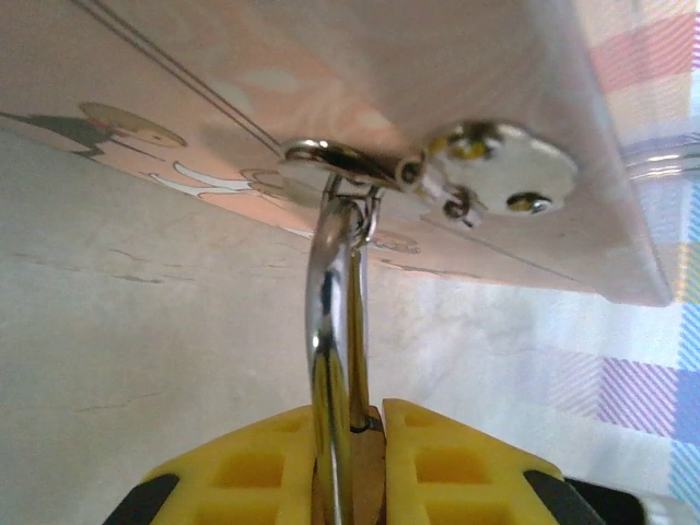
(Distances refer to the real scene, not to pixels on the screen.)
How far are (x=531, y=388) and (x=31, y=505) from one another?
1.004 feet

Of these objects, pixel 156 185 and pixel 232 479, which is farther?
pixel 156 185

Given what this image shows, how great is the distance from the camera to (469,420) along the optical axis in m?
0.229

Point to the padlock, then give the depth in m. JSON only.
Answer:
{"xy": [328, 295], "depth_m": 0.059}

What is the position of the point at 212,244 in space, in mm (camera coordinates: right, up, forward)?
(-32, 5, 105)

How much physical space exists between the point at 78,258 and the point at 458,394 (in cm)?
18.6

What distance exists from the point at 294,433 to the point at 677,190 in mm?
740

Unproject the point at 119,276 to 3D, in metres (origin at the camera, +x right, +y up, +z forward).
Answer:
(-0.046, -0.003, 0.088)

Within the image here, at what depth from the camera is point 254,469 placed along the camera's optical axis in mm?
71

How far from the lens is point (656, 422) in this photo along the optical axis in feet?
1.773

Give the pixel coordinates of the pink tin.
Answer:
(438, 66)

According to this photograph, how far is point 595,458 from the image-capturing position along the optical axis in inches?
22.21

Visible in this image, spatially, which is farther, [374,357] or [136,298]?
[374,357]

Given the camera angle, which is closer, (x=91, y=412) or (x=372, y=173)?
(x=372, y=173)

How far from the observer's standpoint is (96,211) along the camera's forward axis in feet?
0.276

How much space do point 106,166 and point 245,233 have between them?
3.6cm

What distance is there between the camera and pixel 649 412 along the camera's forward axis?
548mm

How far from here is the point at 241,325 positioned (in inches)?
4.42

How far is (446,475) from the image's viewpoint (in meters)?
0.070
